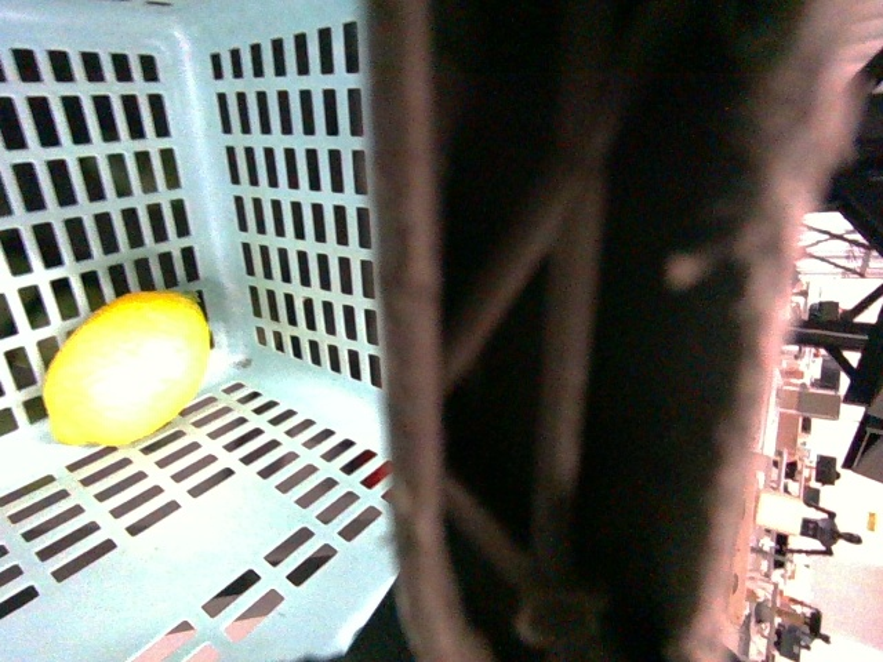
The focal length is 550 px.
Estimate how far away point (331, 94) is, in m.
0.238
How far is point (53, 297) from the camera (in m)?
0.263
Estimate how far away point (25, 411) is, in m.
0.266
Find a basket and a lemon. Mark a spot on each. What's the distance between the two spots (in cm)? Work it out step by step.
Basket: at (185, 138), depth ≈ 29.8 cm
Lemon: at (105, 399), depth ≈ 26.3 cm
Offset in the image plane ≈ 14.0 cm
Depth offset = 29.8 - 26.3 = 3.5 cm
Distance = sqrt(offset in the image plane^2 + depth offset^2) = sqrt(14.0^2 + 3.5^2) = 14.4 cm
